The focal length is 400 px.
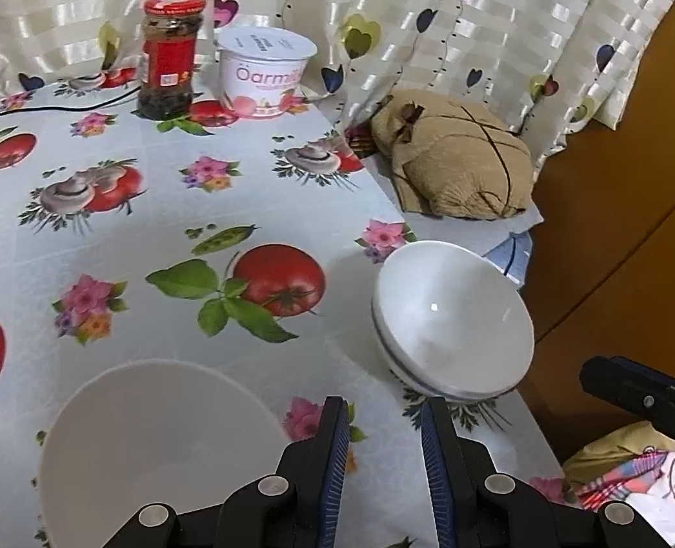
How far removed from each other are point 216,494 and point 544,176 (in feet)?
3.127

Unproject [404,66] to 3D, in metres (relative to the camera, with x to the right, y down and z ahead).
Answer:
(0.100, -0.344, 0.583)

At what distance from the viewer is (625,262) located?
2.361ft

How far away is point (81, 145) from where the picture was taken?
13.15 inches

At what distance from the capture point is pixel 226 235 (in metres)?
0.303

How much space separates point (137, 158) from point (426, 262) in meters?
0.285

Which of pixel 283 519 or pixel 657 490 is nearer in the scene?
pixel 283 519

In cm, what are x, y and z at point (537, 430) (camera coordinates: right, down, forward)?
(14.7, 11.6, 25.1)

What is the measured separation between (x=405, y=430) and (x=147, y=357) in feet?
0.557

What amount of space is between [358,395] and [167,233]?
0.618 ft

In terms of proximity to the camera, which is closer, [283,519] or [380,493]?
[283,519]

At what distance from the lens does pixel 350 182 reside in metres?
0.383

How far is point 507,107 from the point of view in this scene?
75.9cm

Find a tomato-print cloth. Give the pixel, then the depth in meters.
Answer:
[124, 236], 0.277 meters

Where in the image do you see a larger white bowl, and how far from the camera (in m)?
(150, 456), 0.152 m

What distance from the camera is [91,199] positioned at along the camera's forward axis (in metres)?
0.292

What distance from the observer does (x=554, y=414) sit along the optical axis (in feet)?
3.149

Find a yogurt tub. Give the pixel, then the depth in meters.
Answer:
(264, 68), 0.372 meters

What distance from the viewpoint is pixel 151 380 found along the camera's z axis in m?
0.151

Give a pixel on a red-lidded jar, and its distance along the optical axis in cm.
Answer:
(166, 55), 32.9 cm

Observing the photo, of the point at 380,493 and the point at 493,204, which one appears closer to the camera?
the point at 380,493
